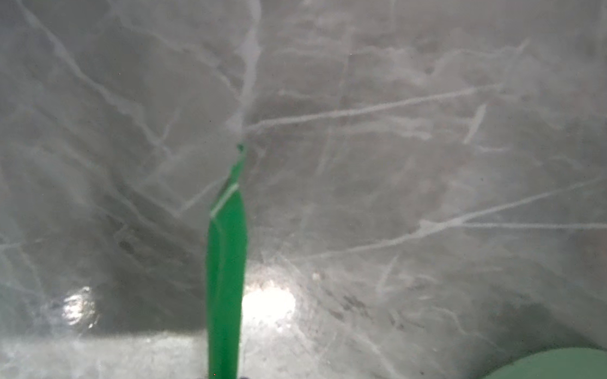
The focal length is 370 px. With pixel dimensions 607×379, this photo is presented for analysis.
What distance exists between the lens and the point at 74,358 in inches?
3.70

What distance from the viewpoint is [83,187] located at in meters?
0.083

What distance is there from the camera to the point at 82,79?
0.077m

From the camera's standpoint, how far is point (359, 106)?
0.334 ft

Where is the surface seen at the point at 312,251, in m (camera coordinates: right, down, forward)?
(0.002, 0.017, 0.109)

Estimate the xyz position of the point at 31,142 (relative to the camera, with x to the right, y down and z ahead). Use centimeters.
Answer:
(-6.6, -1.1, 7.7)

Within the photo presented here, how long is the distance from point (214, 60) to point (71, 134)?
1.54 inches

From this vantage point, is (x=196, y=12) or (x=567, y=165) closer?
(x=196, y=12)

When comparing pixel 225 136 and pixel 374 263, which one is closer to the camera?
pixel 225 136

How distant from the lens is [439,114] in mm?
110

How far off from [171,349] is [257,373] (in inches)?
1.12

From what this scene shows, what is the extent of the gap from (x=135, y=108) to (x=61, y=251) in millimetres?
41

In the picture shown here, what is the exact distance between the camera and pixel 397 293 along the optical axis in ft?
0.400

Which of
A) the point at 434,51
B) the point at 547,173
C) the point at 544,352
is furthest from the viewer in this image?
the point at 544,352

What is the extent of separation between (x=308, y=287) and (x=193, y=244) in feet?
0.121

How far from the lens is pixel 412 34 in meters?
0.101

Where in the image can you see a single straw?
(227,257)

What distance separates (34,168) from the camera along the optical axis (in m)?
0.078
